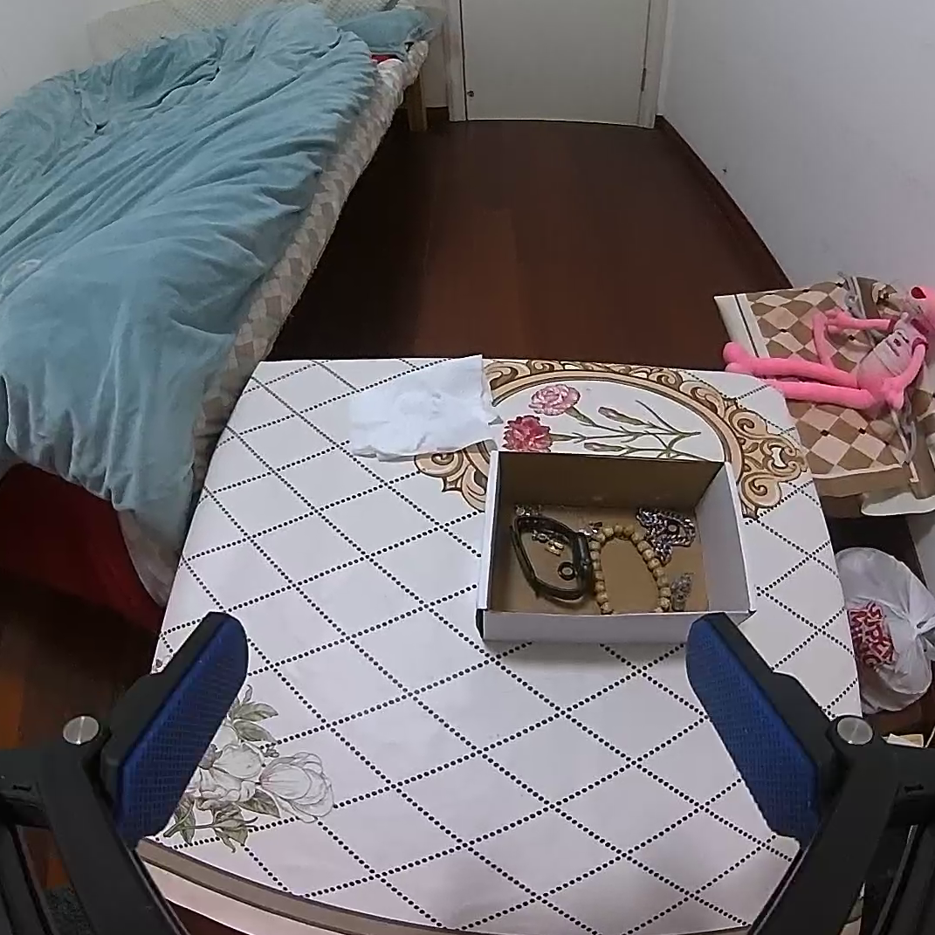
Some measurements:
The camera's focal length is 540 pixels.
longest dimension the white cloth at [438, 409]
Measure in mm.
Answer: ~136 millimetres.
From this vantage point, how far off is the plastic bag (mm)?
Answer: ~577 millimetres.
What's the depth to the pink plush toy (mm)?
Answer: ~700 millimetres.
Camera-to-blue quilt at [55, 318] range (mm)?
Answer: ~375 millimetres.
